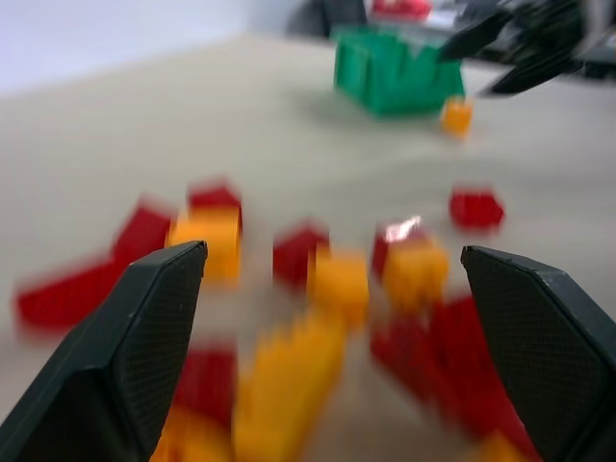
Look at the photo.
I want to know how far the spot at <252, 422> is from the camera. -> 13.8 centimetres
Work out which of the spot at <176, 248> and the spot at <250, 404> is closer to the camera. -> the spot at <176, 248>
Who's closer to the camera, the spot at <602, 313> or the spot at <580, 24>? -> the spot at <602, 313>
